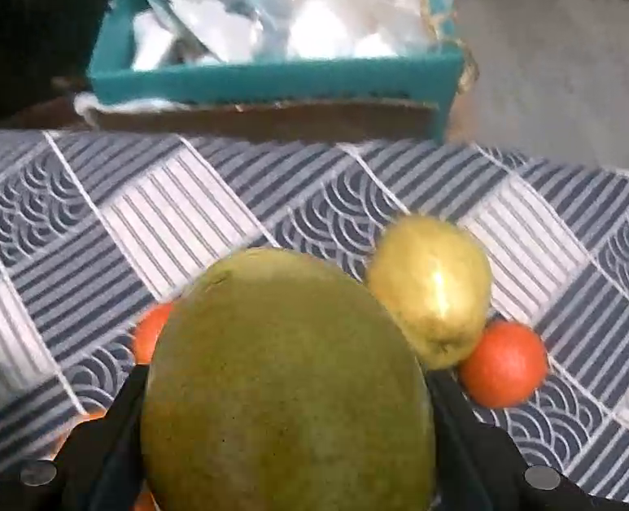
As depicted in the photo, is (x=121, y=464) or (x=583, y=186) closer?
(x=121, y=464)

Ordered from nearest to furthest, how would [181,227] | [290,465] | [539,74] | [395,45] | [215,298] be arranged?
[290,465]
[215,298]
[181,227]
[395,45]
[539,74]

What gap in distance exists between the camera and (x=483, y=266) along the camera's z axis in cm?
22.5

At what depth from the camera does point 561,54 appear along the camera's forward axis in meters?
1.063

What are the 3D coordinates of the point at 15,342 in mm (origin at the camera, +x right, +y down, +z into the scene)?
(-173, 51, 252)

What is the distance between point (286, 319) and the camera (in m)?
0.086

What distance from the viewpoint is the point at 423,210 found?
30.0 cm

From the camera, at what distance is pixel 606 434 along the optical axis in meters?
0.235

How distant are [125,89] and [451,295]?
0.347m

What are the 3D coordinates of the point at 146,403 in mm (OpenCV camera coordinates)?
(-33, 30, 93)

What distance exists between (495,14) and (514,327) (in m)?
1.183

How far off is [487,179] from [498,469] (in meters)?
0.255

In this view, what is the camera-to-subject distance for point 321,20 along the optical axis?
444 mm

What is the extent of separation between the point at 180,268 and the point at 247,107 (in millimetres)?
211

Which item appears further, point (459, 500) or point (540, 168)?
point (540, 168)

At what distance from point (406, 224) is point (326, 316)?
0.161 metres

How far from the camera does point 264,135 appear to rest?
1.558ft

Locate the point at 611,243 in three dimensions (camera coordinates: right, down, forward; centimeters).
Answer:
(19.7, -0.7, 29.2)

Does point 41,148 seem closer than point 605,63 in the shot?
Yes

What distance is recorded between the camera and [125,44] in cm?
47.7

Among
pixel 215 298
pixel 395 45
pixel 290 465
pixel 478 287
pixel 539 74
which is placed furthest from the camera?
pixel 539 74

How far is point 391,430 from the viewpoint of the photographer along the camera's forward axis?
0.261 ft

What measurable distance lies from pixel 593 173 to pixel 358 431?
0.311m
